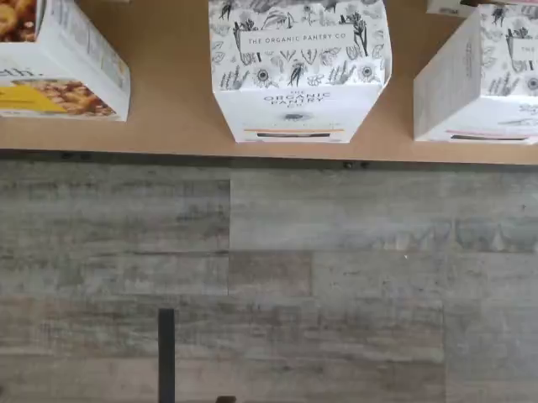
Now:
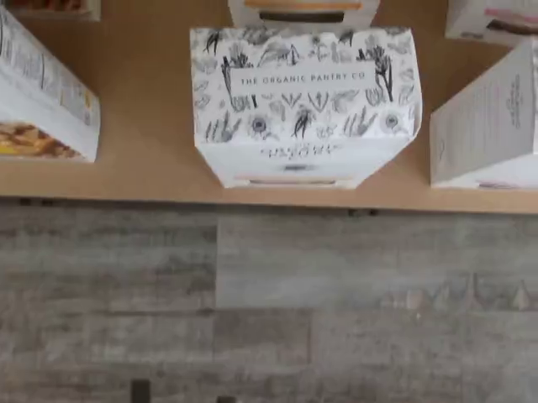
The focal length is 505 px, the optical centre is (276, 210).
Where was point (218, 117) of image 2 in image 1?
[230, 70]
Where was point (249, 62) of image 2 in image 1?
[255, 26]
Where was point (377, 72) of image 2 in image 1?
[355, 33]
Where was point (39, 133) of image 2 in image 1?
[85, 90]
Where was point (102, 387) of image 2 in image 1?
[134, 316]
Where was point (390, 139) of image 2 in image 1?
[366, 86]
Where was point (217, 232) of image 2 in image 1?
[230, 185]
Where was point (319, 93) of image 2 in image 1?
[309, 50]
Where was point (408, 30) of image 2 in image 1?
[380, 0]
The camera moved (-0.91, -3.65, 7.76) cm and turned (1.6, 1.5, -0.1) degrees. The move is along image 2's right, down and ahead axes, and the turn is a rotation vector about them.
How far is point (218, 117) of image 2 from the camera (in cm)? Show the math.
In image 1: (230, 70)
Lens distortion: small
Without the rotation = (230, 70) rotated by (-1.6, -1.5, 0.1) degrees = (217, 85)
Disparity in y = 85 - 117 = -32 px
Pixels from centre = 85 - 210 = -125 px
Depth = (focal length × move down - pixels from centre × move ahead) / disparity = (505 × (-3.65) - (-125) × 7.76) / (-32) = (-1843.25 - (-970)) / (-32) = -873.25 / (-32) = 27.3 cm
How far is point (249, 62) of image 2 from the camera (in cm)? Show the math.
In image 1: (255, 26)
Lens distortion: small
Without the rotation = (255, 26) rotated by (-1.6, -1.5, 0.1) degrees = (242, 42)
Disparity in y = 42 - 62 = -20 px
Pixels from centre = 42 - 210 = -168 px
Depth = (focal length × move down - pixels from centre × move ahead) / disparity = (505 × (-3.65) - (-168) × 7.76) / (-20) = (-1843.25 - (-1303.68)) / (-20) = -539.57 / (-20) = 27.0 cm
